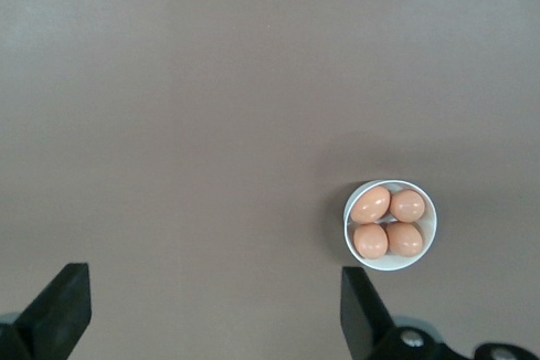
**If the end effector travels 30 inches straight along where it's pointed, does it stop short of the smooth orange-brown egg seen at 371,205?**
no

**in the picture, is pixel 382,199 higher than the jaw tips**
yes

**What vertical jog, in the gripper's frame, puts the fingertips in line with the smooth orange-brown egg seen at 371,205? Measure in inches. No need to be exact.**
down 4

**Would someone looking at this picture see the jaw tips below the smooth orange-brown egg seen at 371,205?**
yes

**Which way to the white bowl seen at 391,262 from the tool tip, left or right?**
right

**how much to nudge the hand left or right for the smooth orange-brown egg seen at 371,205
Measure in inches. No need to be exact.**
right 7

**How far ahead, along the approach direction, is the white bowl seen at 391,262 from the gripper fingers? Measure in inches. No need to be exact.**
14

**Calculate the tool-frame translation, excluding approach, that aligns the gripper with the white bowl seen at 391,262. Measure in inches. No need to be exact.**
right 8 / down 6

